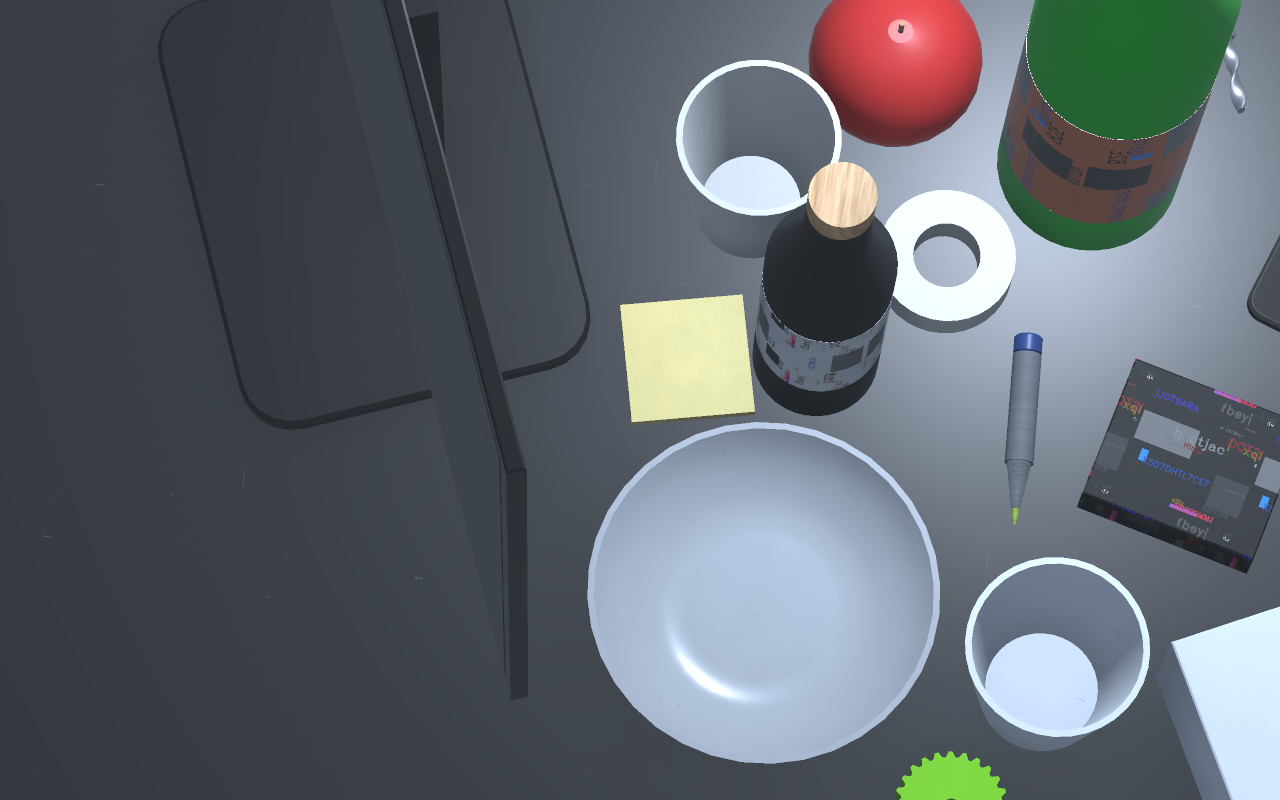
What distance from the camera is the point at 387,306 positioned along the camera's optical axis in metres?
2.457

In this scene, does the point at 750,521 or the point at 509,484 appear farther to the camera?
the point at 750,521

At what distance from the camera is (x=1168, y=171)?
94.62 inches

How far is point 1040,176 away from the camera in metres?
2.417

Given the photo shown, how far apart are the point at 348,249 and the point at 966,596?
33.5cm

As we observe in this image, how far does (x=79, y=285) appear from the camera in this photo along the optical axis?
2467 millimetres

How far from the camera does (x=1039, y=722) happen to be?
2410mm

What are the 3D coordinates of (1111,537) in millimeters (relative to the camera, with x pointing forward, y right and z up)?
(2441, 222, -65)

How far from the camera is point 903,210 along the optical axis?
8.091ft

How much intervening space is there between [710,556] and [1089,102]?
0.294 meters

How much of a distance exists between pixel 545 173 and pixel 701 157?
77 millimetres

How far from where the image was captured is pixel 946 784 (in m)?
2.393

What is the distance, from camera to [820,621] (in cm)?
242.2

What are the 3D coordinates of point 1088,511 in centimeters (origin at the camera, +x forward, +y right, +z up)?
(244.3, 21.1, -5.2)

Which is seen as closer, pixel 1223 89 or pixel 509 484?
pixel 509 484

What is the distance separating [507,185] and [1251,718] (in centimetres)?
43.8

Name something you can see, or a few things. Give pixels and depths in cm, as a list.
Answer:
- monitor [335,244]: 246.5 cm
- marker [1022,415]: 244.3 cm
